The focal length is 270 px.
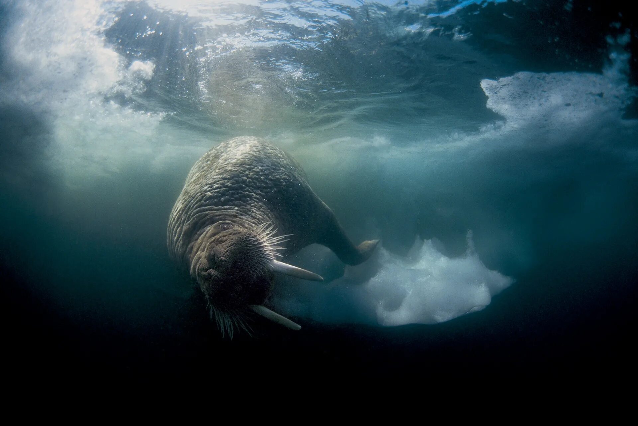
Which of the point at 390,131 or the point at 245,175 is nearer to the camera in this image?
the point at 245,175

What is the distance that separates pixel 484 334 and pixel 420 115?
9.17 metres

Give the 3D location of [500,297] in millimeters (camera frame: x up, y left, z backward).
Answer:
(-3201, -6914, -10289)

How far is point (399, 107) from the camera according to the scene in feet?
37.0

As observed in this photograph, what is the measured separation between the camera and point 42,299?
11602 millimetres

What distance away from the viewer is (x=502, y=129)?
1366cm

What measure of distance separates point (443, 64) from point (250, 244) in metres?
8.17

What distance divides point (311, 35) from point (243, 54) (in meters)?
2.19

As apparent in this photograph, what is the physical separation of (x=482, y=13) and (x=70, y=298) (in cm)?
1692

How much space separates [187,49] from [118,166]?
21.4 m

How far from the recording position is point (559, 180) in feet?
72.3

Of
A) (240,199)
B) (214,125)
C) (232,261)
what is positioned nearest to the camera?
(232,261)

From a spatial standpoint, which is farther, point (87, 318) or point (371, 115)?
point (371, 115)

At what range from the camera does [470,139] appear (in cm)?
1593

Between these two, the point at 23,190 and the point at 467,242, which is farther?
the point at 23,190

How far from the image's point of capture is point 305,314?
700 centimetres

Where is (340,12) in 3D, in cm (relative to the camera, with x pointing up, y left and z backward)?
(424, -46, -572)

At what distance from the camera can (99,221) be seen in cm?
1691

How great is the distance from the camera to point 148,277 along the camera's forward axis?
11445mm

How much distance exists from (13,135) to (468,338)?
2239cm

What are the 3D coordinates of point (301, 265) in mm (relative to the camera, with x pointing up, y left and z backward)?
(-1639, 539, -8531)

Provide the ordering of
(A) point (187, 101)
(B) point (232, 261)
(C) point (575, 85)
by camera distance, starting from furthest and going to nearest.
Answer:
(A) point (187, 101) → (C) point (575, 85) → (B) point (232, 261)

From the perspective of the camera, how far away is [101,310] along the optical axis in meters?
9.98
